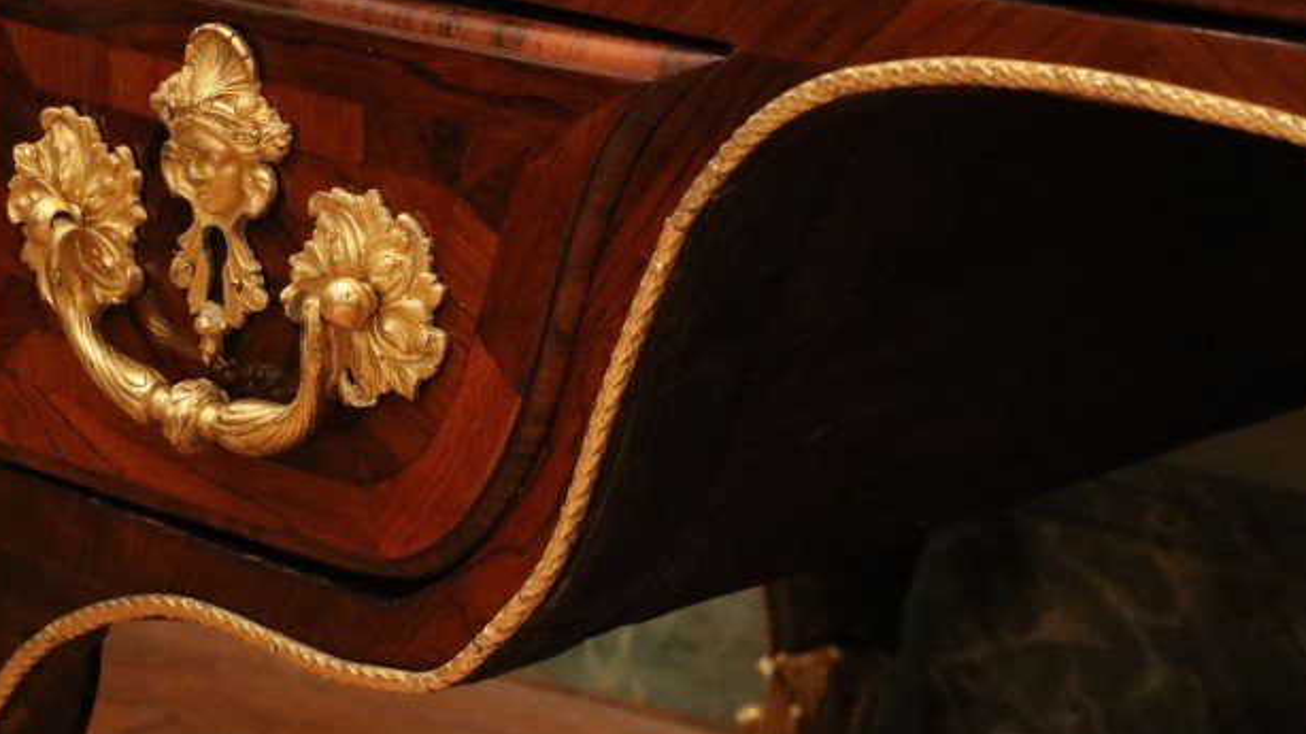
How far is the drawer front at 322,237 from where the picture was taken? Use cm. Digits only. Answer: 156
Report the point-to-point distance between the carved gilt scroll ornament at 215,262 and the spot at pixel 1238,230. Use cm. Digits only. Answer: 41
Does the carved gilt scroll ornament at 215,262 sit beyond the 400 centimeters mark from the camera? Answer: no
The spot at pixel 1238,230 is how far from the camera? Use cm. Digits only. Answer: 179
